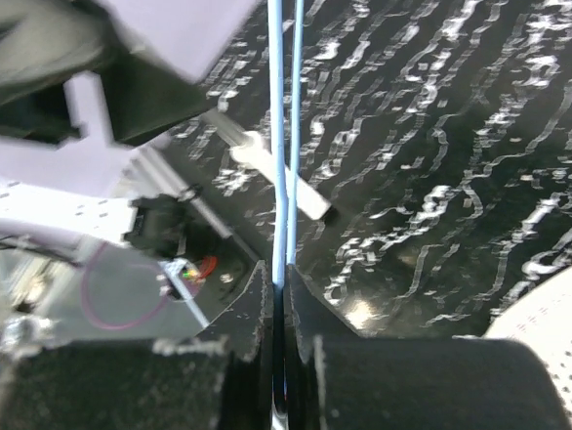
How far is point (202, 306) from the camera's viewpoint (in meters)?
0.598

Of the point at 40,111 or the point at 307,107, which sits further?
the point at 307,107

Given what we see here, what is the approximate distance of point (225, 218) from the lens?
24.91 inches

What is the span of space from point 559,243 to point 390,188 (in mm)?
193

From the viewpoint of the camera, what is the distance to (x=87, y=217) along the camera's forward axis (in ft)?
1.627

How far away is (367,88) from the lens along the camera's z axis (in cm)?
56.5

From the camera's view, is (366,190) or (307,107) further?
(307,107)

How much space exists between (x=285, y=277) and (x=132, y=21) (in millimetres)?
695

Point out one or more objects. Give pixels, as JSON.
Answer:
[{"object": "blue hanger", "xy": [278, 130]}]

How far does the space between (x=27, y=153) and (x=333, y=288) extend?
592mm

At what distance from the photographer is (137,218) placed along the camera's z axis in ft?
1.678

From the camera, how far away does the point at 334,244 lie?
1.699 ft

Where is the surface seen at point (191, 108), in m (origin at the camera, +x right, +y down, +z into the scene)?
(-0.056, -0.063, 0.227)

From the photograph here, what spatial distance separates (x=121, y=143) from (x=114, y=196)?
61.7 cm

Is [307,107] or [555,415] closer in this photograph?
[555,415]

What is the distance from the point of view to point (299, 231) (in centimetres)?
55.2

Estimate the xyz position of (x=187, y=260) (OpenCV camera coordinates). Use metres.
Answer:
(-0.155, 0.072, 0.601)

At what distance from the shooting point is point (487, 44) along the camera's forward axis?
0.492 meters
